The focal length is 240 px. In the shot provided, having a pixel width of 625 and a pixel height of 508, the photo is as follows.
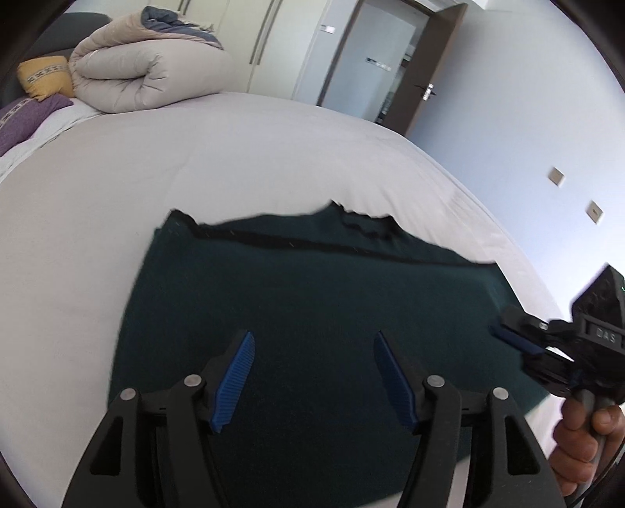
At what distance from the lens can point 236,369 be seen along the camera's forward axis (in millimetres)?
90

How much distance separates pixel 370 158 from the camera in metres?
0.558

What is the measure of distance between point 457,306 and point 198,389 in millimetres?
263

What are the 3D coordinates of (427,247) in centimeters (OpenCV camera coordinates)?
(15.9, -3.2, 30.5)

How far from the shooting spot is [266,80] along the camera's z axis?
60.95 inches

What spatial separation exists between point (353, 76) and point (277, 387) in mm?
3590

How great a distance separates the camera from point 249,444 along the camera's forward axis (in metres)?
0.105

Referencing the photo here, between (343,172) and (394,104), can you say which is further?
(394,104)

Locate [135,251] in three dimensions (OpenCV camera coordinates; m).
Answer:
(-0.165, -0.018, 0.179)

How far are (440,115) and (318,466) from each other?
231.5cm

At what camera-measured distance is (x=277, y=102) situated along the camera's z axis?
93.5 centimetres

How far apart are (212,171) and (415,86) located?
7.520 ft

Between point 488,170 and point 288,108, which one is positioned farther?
point 488,170

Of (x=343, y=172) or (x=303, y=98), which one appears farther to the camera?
(x=303, y=98)

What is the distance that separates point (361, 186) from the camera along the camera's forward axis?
0.403 metres

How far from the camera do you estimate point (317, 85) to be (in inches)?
70.40

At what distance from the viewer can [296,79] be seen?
62.73 inches

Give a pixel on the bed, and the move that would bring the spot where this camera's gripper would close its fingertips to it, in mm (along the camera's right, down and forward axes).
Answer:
(234,156), offset (-132, -230, 233)
